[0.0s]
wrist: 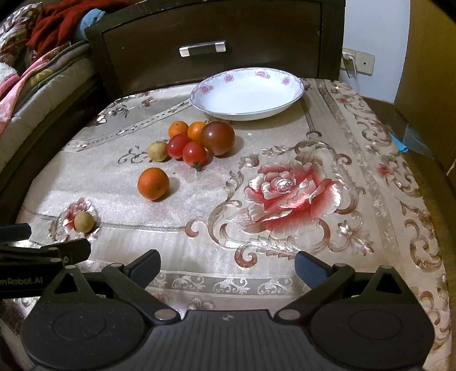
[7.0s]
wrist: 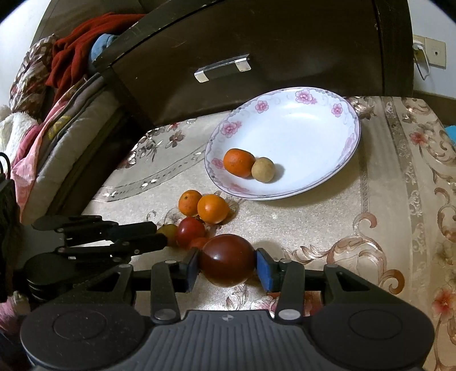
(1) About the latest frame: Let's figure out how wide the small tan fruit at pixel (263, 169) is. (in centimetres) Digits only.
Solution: 2.5
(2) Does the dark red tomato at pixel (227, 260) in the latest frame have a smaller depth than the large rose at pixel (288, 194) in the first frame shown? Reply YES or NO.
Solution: YES
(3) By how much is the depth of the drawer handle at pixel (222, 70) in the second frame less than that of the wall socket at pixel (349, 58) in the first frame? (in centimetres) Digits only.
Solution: 29.4
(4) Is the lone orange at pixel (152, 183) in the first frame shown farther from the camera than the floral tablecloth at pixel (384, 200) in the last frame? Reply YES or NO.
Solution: YES
